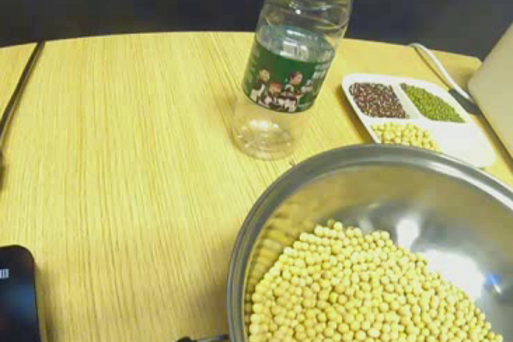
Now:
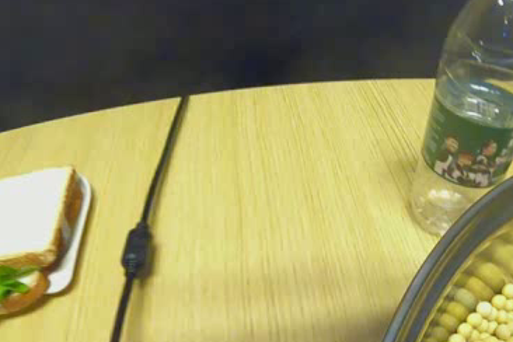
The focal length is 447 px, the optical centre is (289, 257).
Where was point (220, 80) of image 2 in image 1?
[76, 29]
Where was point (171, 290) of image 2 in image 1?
[17, 203]
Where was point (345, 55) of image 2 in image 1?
[191, 10]
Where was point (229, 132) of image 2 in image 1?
[77, 71]
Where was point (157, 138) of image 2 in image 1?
[12, 75]
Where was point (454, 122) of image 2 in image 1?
[269, 58]
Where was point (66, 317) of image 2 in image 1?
out of view
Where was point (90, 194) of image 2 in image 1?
out of view
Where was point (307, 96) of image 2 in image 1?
[151, 43]
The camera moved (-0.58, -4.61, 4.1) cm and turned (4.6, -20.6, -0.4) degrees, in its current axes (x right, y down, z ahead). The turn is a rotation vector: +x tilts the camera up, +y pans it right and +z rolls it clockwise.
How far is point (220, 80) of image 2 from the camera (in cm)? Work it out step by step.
Match in image 1: (76, 29)
Lens distortion: too large to triangulate
Depth ≈ 49.3 cm
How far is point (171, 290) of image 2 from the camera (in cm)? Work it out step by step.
Match in image 1: (17, 203)
Lens distortion: too large to triangulate
Depth ≈ 29.6 cm
